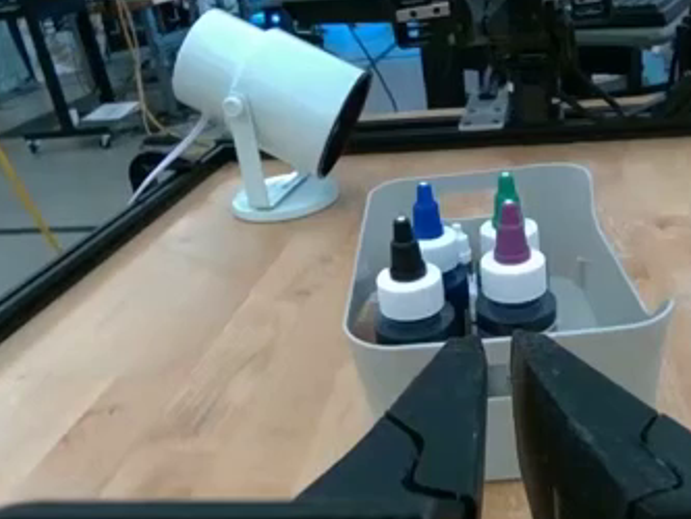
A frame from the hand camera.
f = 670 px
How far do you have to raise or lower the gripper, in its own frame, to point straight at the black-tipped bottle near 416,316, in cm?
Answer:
7.3 cm down
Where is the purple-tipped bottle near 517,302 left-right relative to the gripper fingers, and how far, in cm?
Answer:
2.7 cm to the right
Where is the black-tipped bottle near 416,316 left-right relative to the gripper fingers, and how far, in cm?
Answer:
1.6 cm to the left
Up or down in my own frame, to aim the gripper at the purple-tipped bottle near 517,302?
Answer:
down
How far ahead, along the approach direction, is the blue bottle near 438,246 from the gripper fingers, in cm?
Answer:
approx. 19.0 cm
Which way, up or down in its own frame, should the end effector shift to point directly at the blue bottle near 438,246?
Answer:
down
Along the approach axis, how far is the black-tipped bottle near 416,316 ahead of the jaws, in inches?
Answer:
approx. 6.1 in
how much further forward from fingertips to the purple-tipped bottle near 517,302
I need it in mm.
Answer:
approx. 159 mm
